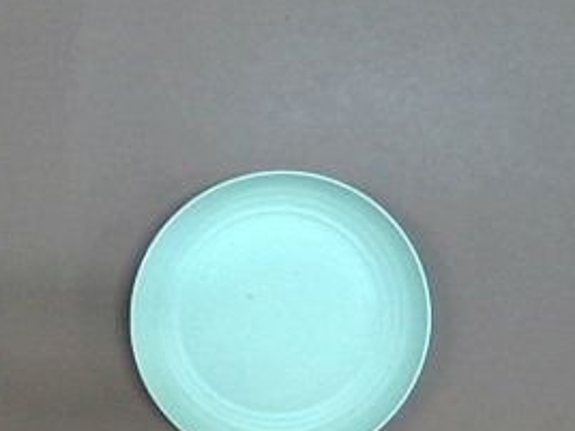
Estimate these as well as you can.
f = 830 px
Straight-line distance, pixel (449, 391) to the green plate at (279, 318): 145 mm.
Measured point to point, pixel (204, 179) and pixel (561, 296) are 288 mm apart.
Pixel (554, 48) sits 641 mm from the camera.
